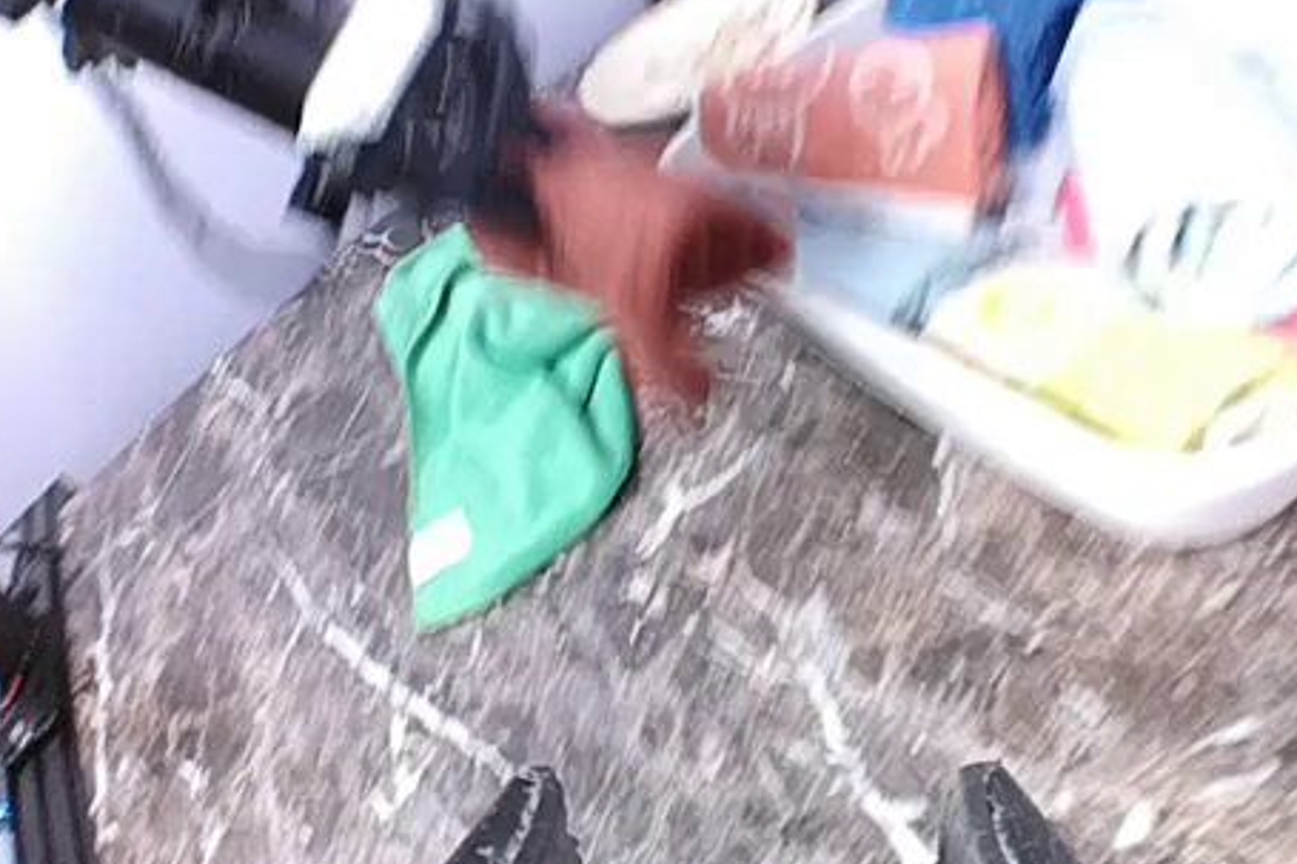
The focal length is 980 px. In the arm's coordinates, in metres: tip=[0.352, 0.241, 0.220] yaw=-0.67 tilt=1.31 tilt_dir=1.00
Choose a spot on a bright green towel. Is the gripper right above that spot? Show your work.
Bright green towel: at (505, 363)
Going straight down, the gripper lands: below the picture
Error right in the picture ≈ -0.210 m
Error up in the picture ≈ 0.317 m
Picture right, in the arm's axes = (cos(yaw), sin(yaw)) = (cos(-0.67), sin(-0.67)) = (0.784, -0.621)
Picture up, in the arm's axes = (-sin(yaw), cos(yaw)) = (0.621, 0.784)
Move = error right * picture right + error up * picture up = -0.210 * (0.784, -0.621) + 0.317 * (0.621, 0.784) = (0.032, 0.379) m
Target = tip + move = (0.352, 0.241) + (0.032, 0.379) = (0.384, 0.620) m
Distance to move = sqrt(0.032^2 + 0.379^2) = 0.380 m
Lined up (within 0.02 m)? 0.380 >= 0.02, so no
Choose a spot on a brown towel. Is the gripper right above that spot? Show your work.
Brown towel: at (639, 240)
Going straight down, the gripper lands: below the picture
Error right in the picture ≈ -0.064 m
Error up in the picture ≈ 0.205 m
Picture right, in the arm's axes = (cos(yaw), sin(yaw)) = (cos(-0.67), sin(-0.67)) = (0.784, -0.621)
Picture up, in the arm's axes = (-sin(yaw), cos(yaw)) = (0.621, 0.784)
Move = error right * picture right + error up * picture up = -0.064 * (0.784, -0.621) + 0.205 * (0.621, 0.784) = (0.077, 0.200) m
Target = tip + move = (0.352, 0.241) + (0.077, 0.200) = (0.429, 0.441) m
Distance to move = sqrt(0.077^2 + 0.200^2) = 0.214 m
Lined up (within 0.02 m)? 0.214 >= 0.02, so no
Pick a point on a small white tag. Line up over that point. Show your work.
Small white tag: at (443, 543)
Going straight down, the gripper lands: below the picture
Error right in the picture ≈ -0.247 m
Error up in the picture ≈ 0.230 m
Picture right, in the arm's axes = (cos(yaw), sin(yaw)) = (cos(-0.67), sin(-0.67)) = (0.784, -0.621)
Picture up, in the arm's axes = (-sin(yaw), cos(yaw)) = (0.621, 0.784)
Move = error right * picture right + error up * picture up = -0.247 * (0.784, -0.621) + 0.230 * (0.621, 0.784) = (-0.051, 0.334) m
Target = tip + move = (0.352, 0.241) + (-0.051, 0.334) = (0.301, 0.575) m
Distance to move = sqrt((-0.051)^2 + 0.334^2) = 0.338 m
Already lined up (within 0.02 m)? 0.338 >= 0.02, so no
